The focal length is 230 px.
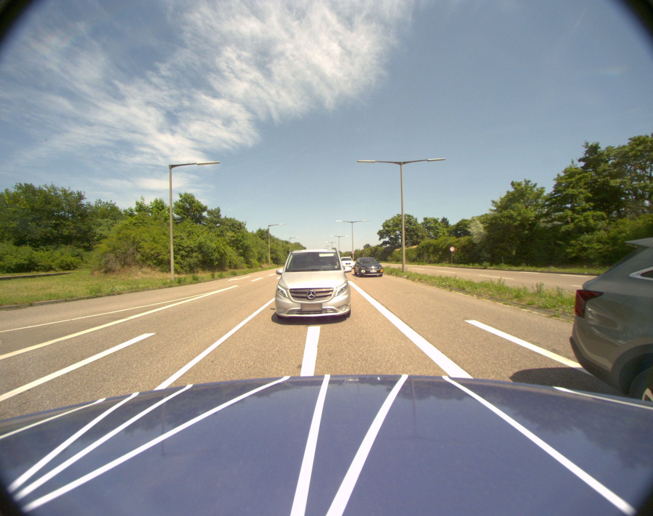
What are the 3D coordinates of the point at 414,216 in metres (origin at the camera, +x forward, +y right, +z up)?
(64.48, 24.40, 12.43)

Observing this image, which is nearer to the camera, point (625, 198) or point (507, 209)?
point (625, 198)

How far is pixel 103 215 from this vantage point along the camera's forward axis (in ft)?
145

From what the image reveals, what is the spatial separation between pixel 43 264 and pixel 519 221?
55.1 m

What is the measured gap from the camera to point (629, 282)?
6.43 feet

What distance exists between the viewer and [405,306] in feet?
25.3

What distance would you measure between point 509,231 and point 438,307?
22478 mm

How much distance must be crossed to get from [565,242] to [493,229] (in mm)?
5620

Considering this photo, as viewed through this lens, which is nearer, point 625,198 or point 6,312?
point 6,312

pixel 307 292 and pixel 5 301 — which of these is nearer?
pixel 307 292

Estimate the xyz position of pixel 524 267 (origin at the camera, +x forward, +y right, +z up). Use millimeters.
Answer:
(18242, 15665, -547)

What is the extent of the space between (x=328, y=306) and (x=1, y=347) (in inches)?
285

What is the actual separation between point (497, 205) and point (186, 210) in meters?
36.9

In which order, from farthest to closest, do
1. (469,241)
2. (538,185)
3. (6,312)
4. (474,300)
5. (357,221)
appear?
(357,221) > (469,241) > (538,185) > (6,312) > (474,300)

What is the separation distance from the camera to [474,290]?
29.4 ft

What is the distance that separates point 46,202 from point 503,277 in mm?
58176

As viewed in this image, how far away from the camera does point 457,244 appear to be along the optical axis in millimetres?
33250

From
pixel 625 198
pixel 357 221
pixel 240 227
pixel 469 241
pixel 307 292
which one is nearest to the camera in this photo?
pixel 307 292

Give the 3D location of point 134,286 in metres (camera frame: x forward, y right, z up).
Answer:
(14.78, -12.47, -1.66)

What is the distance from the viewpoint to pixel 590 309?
2188mm

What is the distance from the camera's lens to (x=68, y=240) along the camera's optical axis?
3700cm

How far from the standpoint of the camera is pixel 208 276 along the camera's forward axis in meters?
23.3

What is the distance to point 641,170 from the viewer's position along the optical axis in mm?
17696
